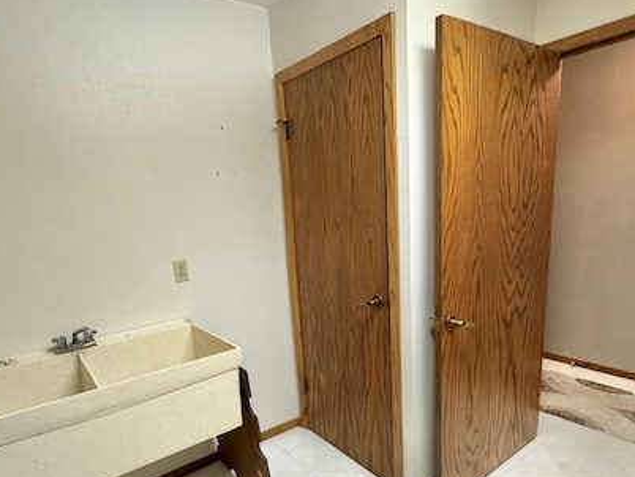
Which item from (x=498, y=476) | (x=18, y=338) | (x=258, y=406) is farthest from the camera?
(x=258, y=406)

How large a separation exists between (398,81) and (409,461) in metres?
1.52

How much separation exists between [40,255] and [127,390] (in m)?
0.69

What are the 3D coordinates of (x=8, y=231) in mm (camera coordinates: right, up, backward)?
(-1149, 16, -1531)

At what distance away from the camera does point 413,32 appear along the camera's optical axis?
5.08ft

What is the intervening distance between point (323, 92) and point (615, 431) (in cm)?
232

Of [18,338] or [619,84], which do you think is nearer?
[18,338]

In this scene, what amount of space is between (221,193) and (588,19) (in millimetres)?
1738

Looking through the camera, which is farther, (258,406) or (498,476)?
(258,406)

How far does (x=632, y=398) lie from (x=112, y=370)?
298 cm

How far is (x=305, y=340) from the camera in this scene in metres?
2.25

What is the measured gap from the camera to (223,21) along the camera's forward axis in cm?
202

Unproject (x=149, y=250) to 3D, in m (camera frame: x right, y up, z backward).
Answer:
(-0.75, -0.07, -1.83)

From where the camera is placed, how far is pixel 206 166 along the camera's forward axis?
6.49ft

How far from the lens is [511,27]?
1.93m

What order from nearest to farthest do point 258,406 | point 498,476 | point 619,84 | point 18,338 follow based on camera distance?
point 18,338
point 498,476
point 258,406
point 619,84

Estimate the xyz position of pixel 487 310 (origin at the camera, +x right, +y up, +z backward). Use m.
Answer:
(0.71, -0.31, -1.73)

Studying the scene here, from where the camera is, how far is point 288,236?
7.35 feet

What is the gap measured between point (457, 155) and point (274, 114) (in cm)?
102

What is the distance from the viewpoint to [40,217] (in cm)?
159

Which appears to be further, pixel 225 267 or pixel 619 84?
pixel 619 84

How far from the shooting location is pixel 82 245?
1674 millimetres

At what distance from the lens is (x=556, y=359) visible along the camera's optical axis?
3.18 metres
